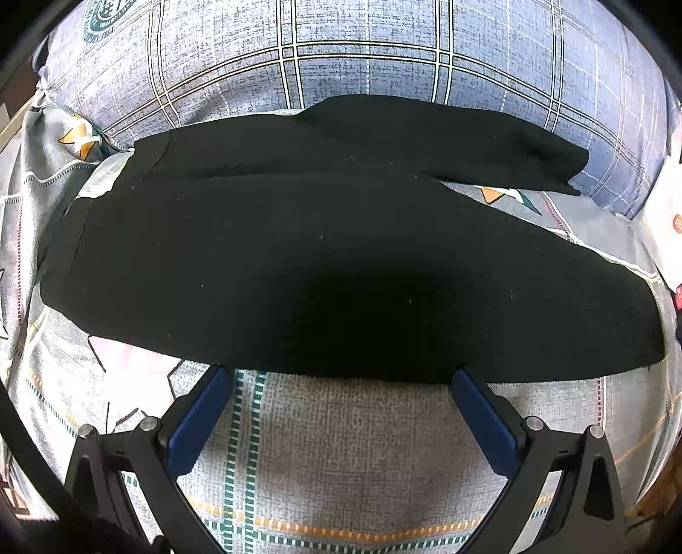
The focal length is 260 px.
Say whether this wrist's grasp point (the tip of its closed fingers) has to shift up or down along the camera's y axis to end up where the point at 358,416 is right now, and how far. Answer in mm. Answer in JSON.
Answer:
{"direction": "down", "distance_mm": 27}

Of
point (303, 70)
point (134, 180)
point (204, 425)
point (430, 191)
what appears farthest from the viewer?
point (303, 70)

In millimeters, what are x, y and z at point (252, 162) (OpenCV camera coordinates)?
(-74, -111, 195)

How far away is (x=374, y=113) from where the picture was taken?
0.211m

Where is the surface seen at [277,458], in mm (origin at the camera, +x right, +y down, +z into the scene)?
(-31, 83, 109)

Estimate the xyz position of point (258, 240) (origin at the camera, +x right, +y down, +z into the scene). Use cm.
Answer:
(-4.6, -2.9, 14.1)

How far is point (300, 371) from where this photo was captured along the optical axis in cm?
12.1

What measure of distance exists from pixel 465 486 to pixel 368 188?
0.192m

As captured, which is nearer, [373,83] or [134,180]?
[134,180]

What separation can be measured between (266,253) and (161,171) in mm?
174

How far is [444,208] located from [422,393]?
0.114 m

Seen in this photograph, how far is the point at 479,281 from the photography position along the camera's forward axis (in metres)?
0.139

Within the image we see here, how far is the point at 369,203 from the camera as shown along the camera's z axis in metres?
0.152

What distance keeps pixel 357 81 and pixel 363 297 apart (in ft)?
0.939

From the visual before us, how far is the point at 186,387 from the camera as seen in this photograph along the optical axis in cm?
11.8

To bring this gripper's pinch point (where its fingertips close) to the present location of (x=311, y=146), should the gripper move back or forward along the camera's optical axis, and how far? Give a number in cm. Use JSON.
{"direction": "forward", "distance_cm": 7.6}

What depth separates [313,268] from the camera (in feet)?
0.448

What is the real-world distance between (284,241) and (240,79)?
0.915ft

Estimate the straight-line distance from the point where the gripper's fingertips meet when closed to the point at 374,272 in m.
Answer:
0.050

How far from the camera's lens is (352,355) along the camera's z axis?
0.405 feet

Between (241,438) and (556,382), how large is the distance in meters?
0.189

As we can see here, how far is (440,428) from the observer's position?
11.9 cm

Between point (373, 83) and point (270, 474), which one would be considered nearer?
point (270, 474)

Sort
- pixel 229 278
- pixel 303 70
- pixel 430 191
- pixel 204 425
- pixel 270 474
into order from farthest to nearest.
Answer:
pixel 303 70
pixel 430 191
pixel 229 278
pixel 270 474
pixel 204 425

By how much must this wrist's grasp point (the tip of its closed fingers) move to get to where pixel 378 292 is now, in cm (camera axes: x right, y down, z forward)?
(2.0, -3.5, 0.4)

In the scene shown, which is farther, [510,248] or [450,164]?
[450,164]

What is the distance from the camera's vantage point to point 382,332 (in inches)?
5.02
